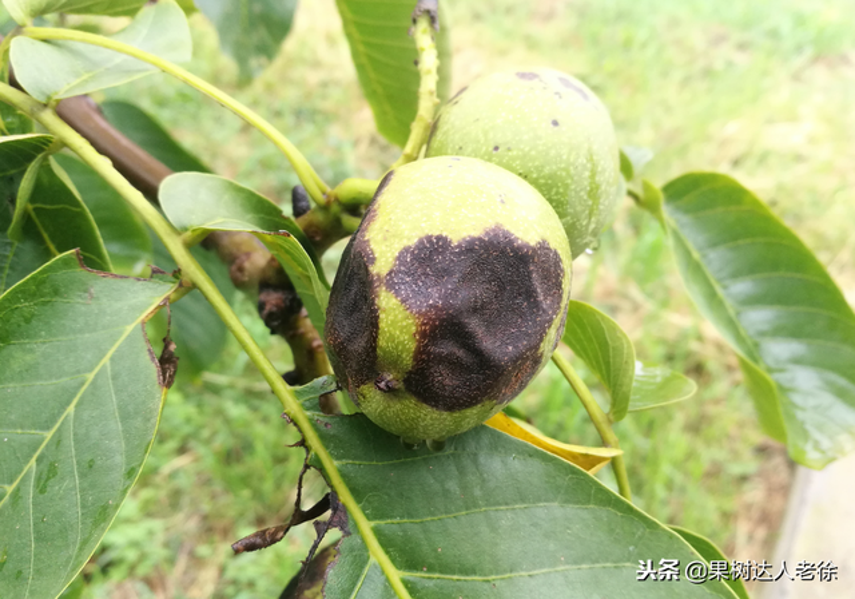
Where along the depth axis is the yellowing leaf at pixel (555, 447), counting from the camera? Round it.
16 centimeters.
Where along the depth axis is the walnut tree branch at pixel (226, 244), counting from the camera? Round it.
19 centimeters.
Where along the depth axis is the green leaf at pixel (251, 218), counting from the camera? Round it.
16 centimeters.
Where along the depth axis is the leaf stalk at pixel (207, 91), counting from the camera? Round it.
16 centimeters.
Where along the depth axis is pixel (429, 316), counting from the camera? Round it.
13 centimeters.
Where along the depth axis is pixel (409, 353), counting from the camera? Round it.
14 centimeters.
